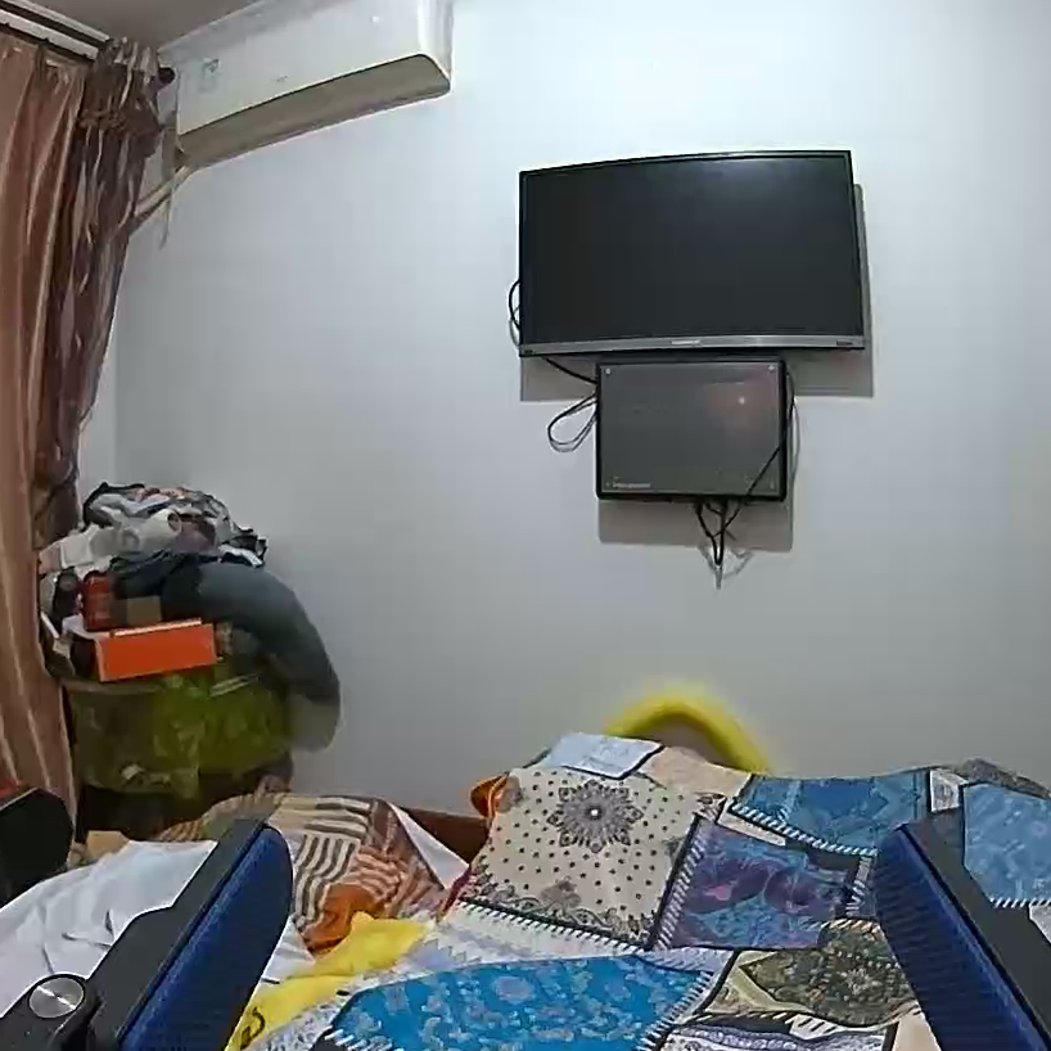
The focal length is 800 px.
- The patchwork bedspread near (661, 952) — depth?
- Roughly 691 mm
- The patterned pillow near (582, 848) — depth?
- Roughly 849 mm
- Give your best guess for how wide the patterned pillow near (582, 848) is.
- Roughly 215 mm
